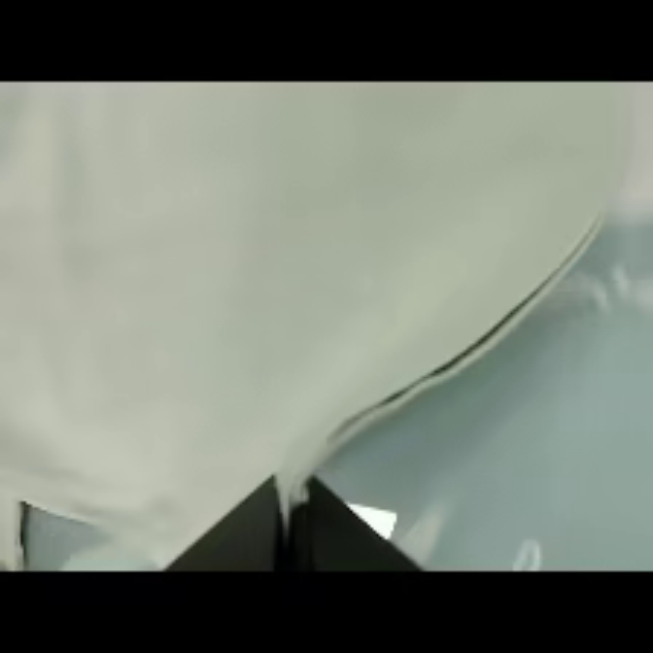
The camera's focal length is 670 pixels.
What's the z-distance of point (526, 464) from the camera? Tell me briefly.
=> Maybe 24.7 cm.
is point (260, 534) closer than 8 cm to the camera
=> Nope
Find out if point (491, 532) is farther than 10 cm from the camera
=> Yep
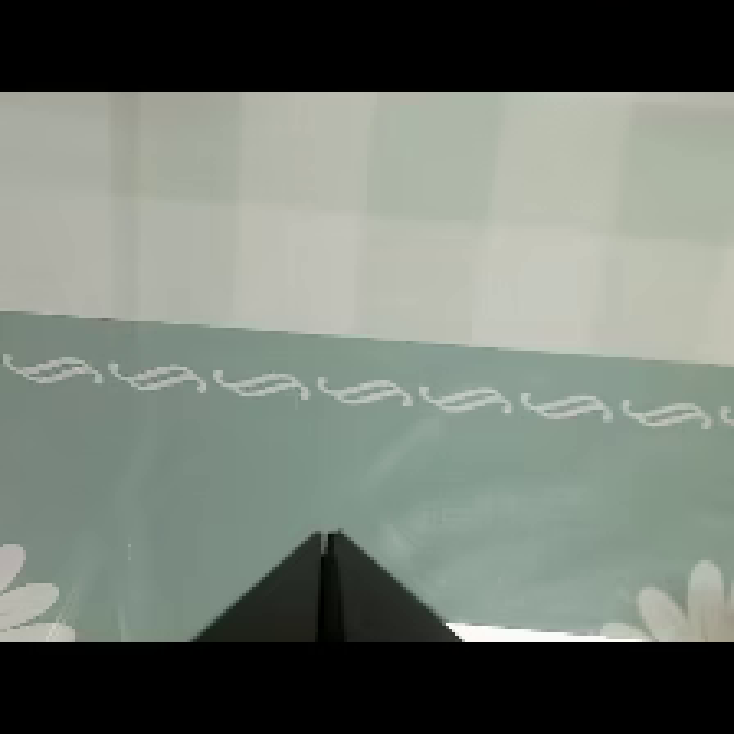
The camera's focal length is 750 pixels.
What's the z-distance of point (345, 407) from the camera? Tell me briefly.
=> Maybe 27.3 cm.
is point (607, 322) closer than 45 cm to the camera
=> Yep
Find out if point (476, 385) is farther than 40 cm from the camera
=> Nope
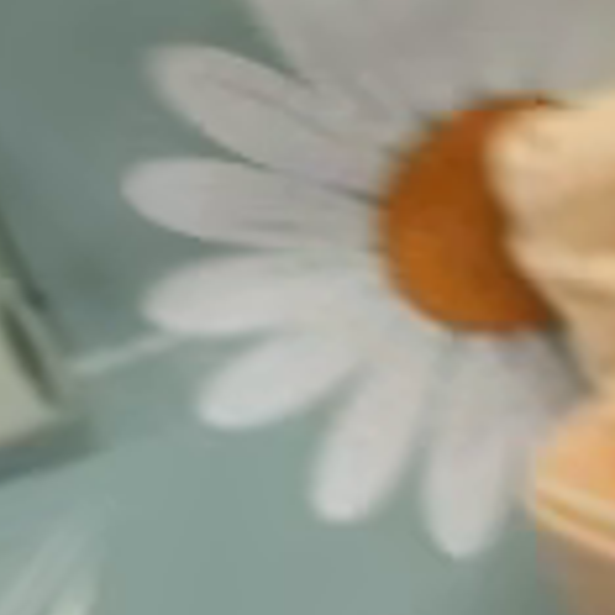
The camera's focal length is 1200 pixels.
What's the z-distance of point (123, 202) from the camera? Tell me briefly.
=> Maybe 20.8 cm.
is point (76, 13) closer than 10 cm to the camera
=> Nope
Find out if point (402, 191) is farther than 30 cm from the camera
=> Nope
